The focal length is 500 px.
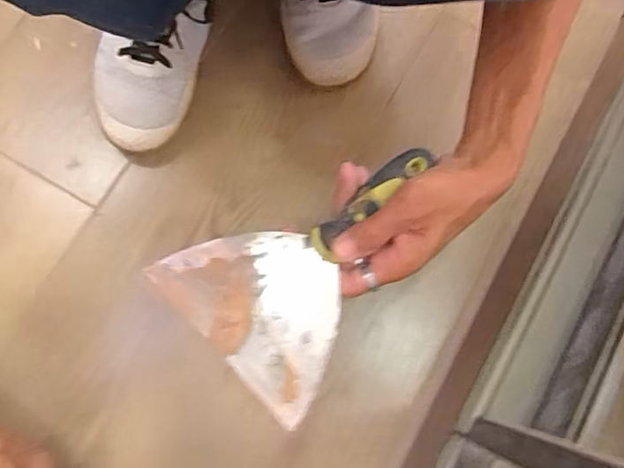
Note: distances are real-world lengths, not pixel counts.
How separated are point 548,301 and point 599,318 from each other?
0.041m

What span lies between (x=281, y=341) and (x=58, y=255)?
0.289 m

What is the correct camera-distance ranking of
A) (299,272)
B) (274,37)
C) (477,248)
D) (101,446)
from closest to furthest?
(299,272), (101,446), (477,248), (274,37)

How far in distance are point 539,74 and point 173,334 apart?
15.30 inches

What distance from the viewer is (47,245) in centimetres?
50.6

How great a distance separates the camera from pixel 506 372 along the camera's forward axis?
389 mm

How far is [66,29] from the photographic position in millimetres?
558

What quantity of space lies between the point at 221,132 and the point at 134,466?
0.338m

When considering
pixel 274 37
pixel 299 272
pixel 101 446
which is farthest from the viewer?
pixel 274 37

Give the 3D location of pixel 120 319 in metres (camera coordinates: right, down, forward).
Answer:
(-0.190, 0.085, 0.497)

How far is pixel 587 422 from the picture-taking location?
320 millimetres

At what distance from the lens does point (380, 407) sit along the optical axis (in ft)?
1.585

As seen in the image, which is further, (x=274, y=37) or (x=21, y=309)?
(x=274, y=37)

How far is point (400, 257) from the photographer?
1.146ft

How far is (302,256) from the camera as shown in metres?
0.355

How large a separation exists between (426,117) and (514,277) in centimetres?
19.4

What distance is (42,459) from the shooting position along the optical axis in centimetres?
38.2

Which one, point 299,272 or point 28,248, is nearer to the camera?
point 299,272

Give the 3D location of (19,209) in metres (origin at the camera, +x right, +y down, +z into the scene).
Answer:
(-0.301, -0.026, 0.514)

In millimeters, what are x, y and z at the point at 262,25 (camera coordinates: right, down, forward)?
(-58, -241, 583)

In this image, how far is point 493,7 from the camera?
1.201ft

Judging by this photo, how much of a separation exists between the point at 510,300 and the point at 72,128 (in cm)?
48.5

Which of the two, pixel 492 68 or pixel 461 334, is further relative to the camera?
pixel 461 334
